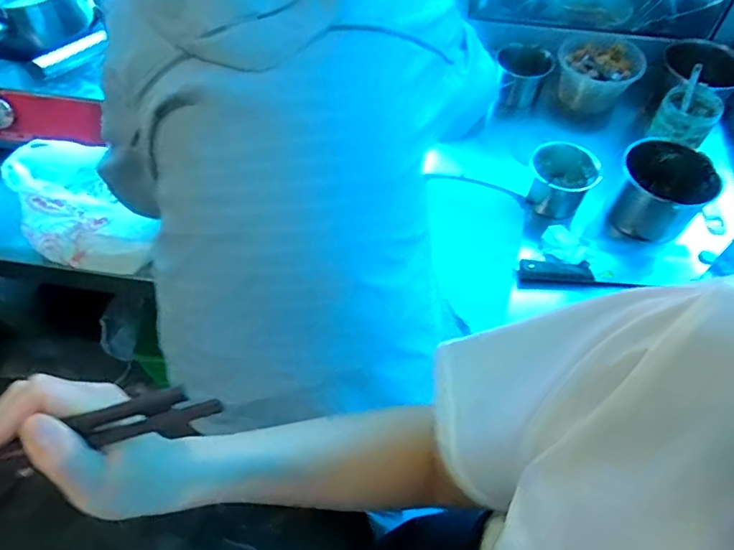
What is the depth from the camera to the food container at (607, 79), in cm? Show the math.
Edge pixels: (559, 66), (646, 66)
Actual size parallel to the image plane ≈ 17.9 cm
Size in the image = 646 - 559 = 87 px
Focal length ≈ 530 px
Depth = focal length × actual size / size in the image = 530 × 17.9 / 87 = 109.0 cm
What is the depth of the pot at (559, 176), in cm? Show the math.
Edge pixels: (560, 142), (560, 221)
Actual size parallel to the image plane ≈ 14.1 cm
Size in the image = 221 - 142 = 79 px
Depth = focal length × actual size / size in the image = 530 × 14.1 / 79 = 94.6 cm
